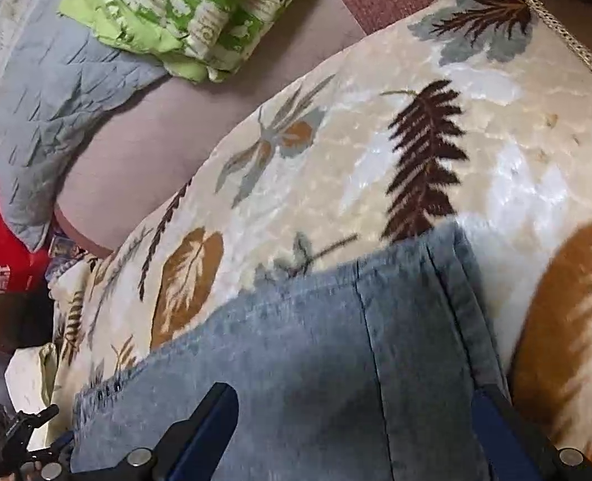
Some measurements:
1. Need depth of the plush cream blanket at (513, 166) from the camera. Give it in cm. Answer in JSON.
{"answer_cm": 16.6}
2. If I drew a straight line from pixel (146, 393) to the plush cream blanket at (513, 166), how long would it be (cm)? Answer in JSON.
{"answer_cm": 37.0}
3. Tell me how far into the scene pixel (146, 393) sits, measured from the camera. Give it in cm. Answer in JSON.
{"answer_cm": 30.6}
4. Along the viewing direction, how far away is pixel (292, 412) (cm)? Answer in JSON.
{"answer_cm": 18.2}
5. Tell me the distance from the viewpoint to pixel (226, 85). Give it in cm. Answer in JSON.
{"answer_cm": 39.5}
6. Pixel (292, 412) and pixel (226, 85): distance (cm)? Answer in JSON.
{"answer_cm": 37.4}
